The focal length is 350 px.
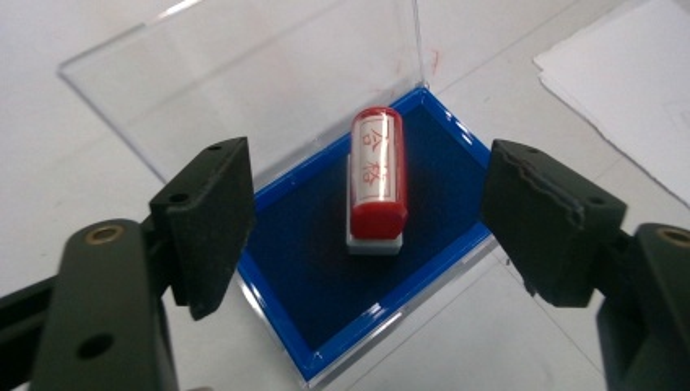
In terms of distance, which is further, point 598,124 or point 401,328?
point 598,124

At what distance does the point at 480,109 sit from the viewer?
20.5 cm

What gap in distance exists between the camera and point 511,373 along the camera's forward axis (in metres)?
0.155

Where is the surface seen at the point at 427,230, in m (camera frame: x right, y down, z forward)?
(0.038, 0.016, 0.164)

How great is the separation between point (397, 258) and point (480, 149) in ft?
0.229

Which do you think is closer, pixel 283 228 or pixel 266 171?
pixel 283 228

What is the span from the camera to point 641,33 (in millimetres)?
221

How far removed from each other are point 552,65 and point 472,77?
0.050 m

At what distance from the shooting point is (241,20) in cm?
23.5

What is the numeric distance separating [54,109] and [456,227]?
0.242 metres

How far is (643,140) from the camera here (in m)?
0.193

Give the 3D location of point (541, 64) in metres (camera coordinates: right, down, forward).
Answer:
(0.120, -0.080, 0.215)

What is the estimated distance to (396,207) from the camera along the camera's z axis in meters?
0.125

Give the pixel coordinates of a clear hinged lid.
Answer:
(371, 59)

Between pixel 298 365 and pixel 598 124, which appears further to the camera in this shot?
pixel 598 124

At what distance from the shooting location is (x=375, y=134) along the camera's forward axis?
0.132 m

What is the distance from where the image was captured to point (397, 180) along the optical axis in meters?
0.128

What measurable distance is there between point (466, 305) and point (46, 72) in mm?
285
